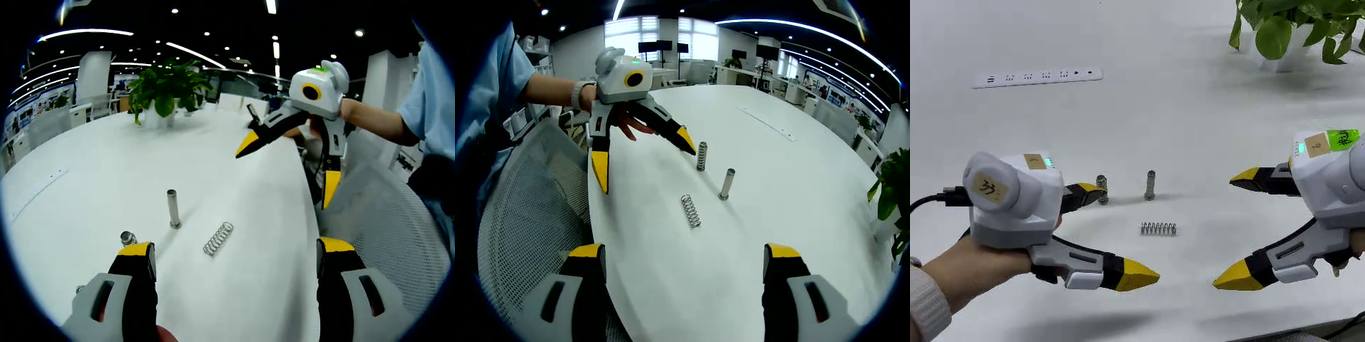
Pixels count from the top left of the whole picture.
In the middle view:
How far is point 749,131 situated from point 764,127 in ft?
0.304

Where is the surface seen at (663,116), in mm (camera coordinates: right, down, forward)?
(-36, -95, 224)

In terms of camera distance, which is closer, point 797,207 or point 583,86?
point 583,86

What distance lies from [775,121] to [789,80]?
18.524 feet

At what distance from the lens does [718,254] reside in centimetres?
17.7

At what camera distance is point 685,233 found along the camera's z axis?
0.200 metres

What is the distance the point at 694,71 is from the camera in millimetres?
2232

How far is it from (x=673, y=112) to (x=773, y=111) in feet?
1.613

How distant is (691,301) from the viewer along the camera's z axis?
0.435 feet

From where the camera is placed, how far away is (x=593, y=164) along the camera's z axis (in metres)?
0.150

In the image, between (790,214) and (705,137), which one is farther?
(705,137)

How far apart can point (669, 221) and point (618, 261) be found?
0.094 meters

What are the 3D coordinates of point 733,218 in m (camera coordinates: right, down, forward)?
(0.075, 0.065, 0.216)

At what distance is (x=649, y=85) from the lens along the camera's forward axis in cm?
18.9

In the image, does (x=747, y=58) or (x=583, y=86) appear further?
(x=747, y=58)

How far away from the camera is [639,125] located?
0.244 metres

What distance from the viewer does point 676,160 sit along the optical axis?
12.34 inches
